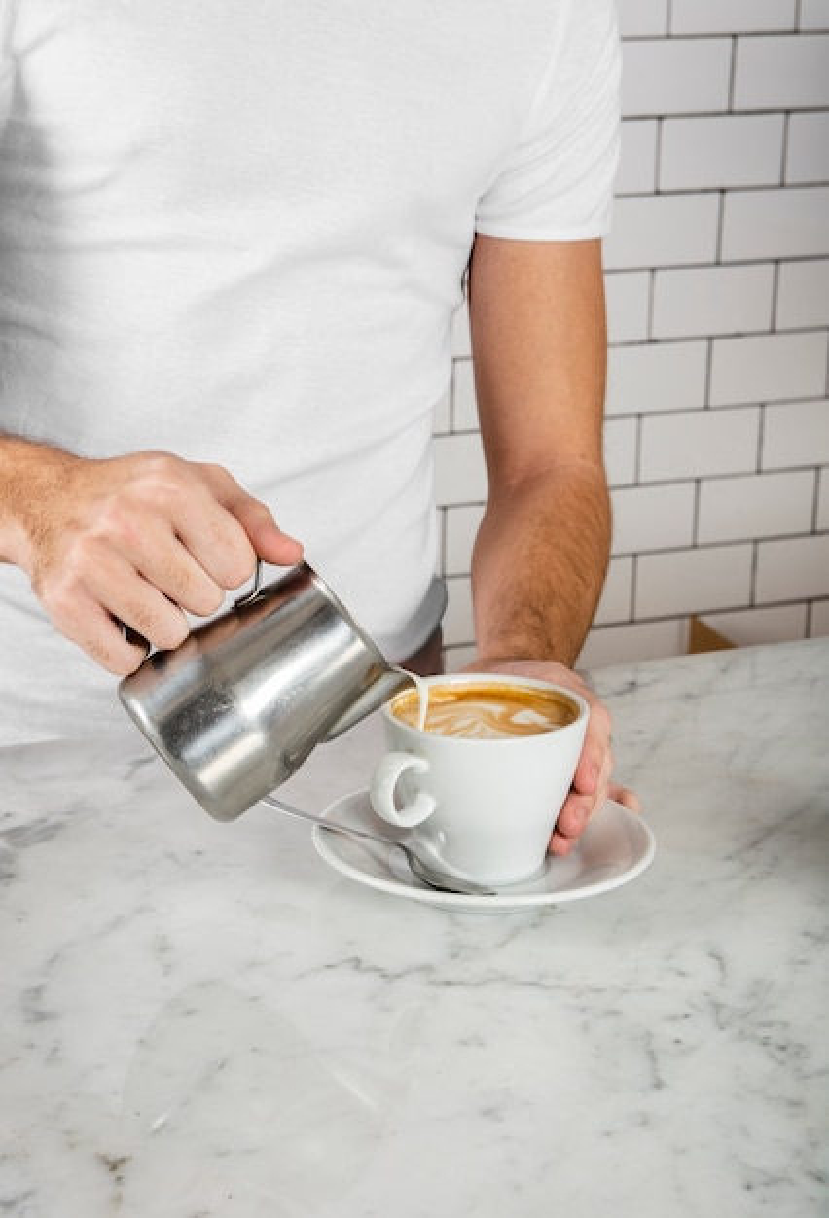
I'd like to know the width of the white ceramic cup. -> Looks like 101 mm.
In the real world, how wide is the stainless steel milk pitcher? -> 102 mm or so.
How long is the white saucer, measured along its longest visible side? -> I make the white saucer about 156 mm.
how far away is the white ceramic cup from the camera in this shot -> 1104 mm from the camera.
